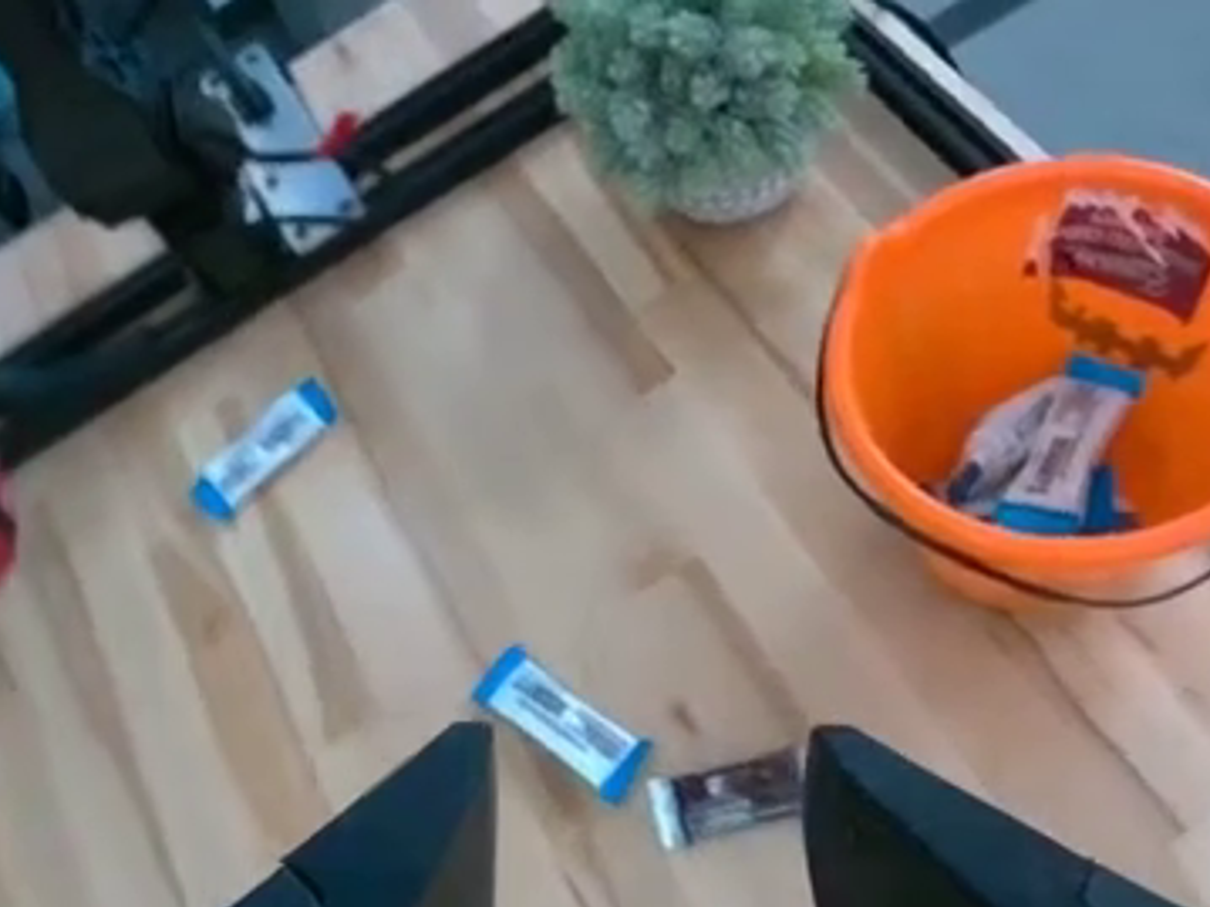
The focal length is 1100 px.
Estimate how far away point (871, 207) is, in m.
0.598
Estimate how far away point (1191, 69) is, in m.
1.570
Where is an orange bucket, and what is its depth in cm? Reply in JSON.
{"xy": [1086, 254], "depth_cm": 44.6}
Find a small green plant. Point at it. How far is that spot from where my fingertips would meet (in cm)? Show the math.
Where the fingertips would meet: pixel (679, 785), depth ≈ 10.9 cm
Small green plant: pixel (702, 82), depth ≈ 51.1 cm
Forward = object depth − fingertip depth = 51.1 − 10.9 = 40.2 cm
Right of the fingertips ≈ 5.0 cm
Down from the fingertips ≈ -25.9 cm
Distance = √(forward² + right² + down²) = √(40.2² + 5.0² + (-25.9)²) = 48.1 cm
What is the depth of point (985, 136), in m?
0.576
